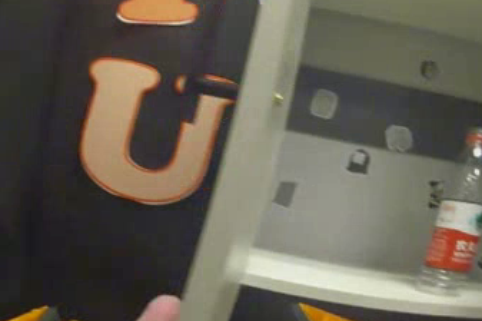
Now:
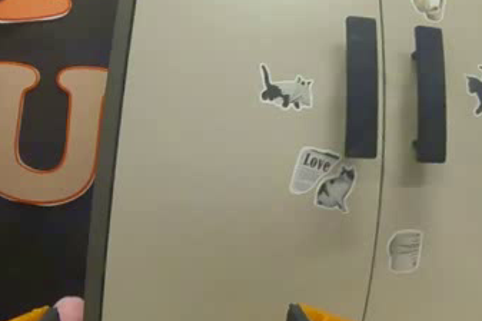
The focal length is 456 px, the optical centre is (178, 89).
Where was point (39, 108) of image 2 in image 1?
[155, 109]
